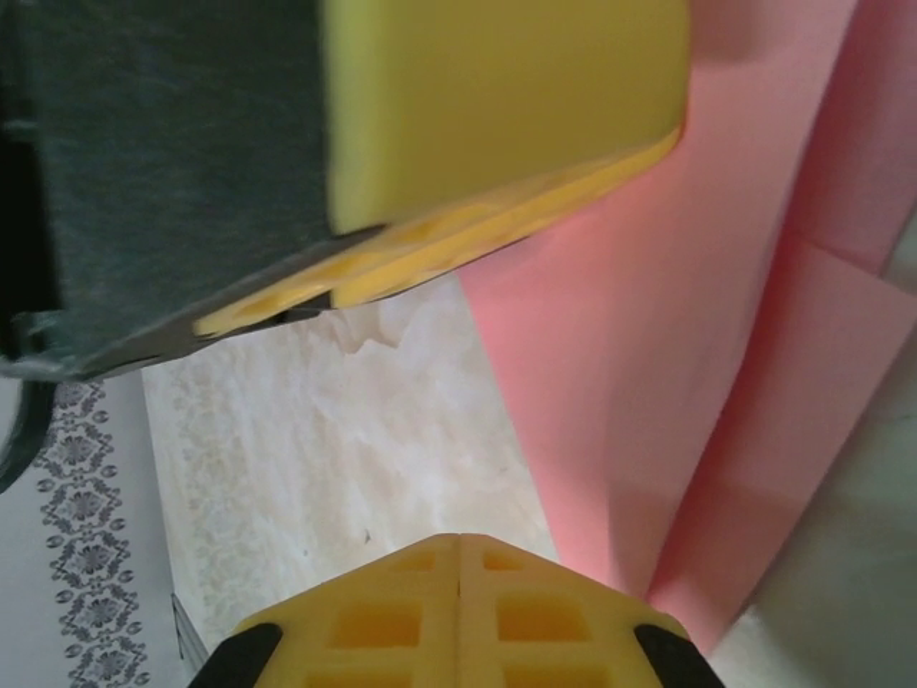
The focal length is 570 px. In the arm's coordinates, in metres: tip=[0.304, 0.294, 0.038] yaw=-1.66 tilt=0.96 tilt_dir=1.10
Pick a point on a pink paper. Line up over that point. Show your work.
Pink paper: pixel (833, 328)
Spot straight below the gripper: (583, 515)
Gap right in the picture ~ 0.041 m
Gap up in the picture ~ 0.041 m
Picture right, in the arm's axes = (cos(yaw), sin(yaw)) = (cos(-1.66), sin(-1.66)) = (-0.089, -0.996)
Picture up, in the arm's axes = (-sin(yaw), cos(yaw)) = (0.996, -0.089)
Move = gap right * picture right + gap up * picture up = 0.041 * (-0.089, -0.996) + 0.041 * (0.996, -0.089) = (0.037, -0.044) m
New position = tip + move = (0.304, 0.294) + (0.037, -0.044) = (0.341, 0.250) m
Length of the move = sqrt(0.037**2 + (-0.044)**2) = 0.057 m
Lined up to begin with (within 0.02 m)? 0.057 >= 0.02, so no
